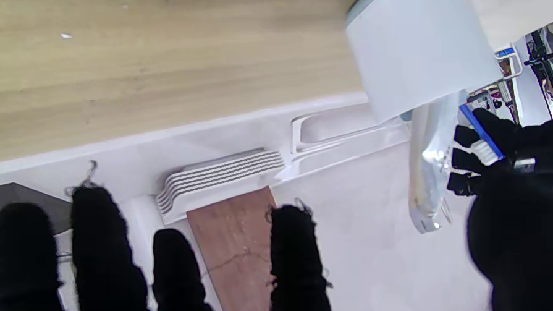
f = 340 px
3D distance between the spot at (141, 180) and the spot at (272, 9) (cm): 35.1
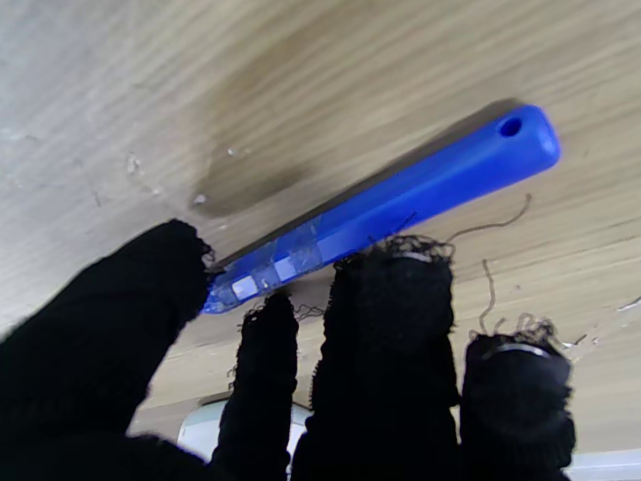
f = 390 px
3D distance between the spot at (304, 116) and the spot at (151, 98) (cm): 3.1
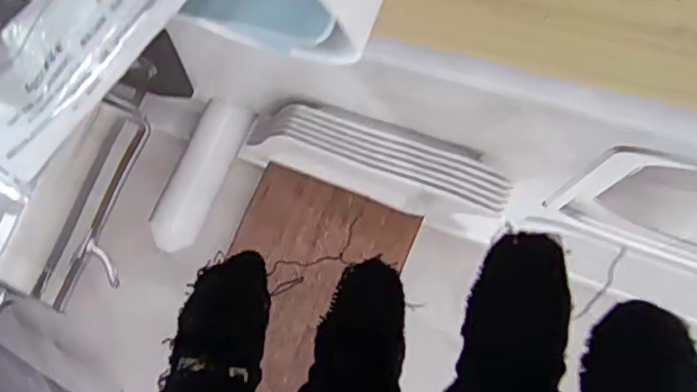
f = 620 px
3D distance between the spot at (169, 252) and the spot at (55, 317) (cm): 16.3
